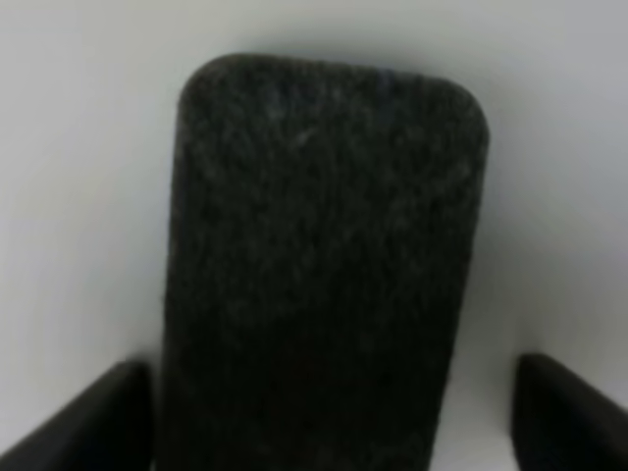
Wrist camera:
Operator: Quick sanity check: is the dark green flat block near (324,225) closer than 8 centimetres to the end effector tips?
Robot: yes
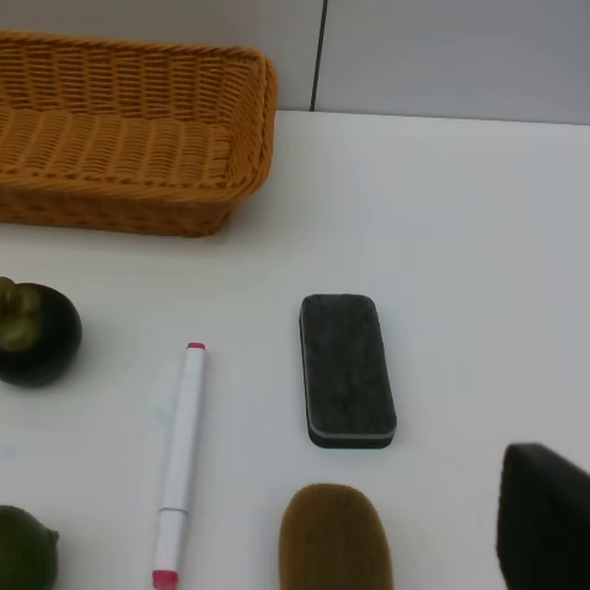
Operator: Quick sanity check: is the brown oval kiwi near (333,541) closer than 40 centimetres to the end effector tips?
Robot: yes
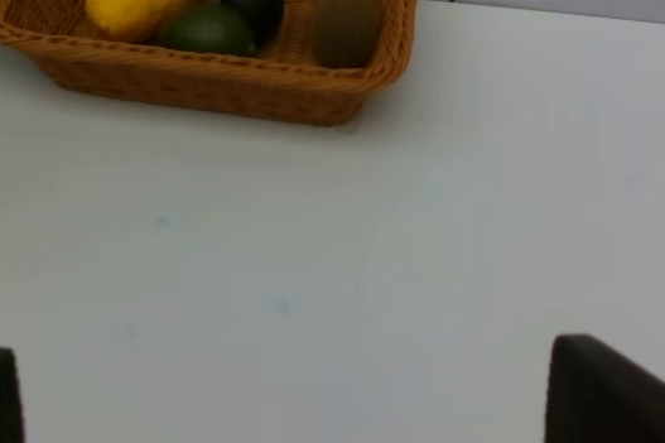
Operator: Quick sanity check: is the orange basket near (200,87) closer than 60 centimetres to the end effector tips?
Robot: yes
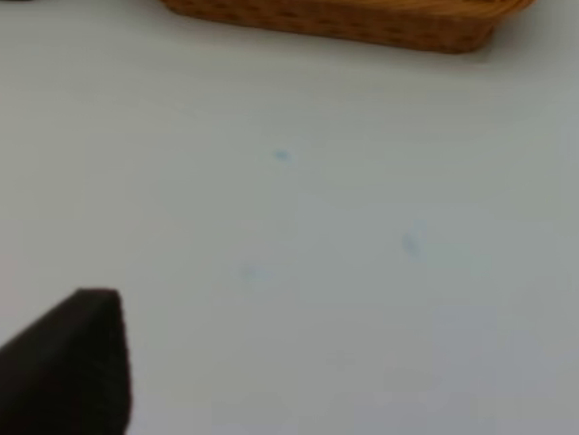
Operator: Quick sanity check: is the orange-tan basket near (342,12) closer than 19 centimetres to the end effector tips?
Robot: no
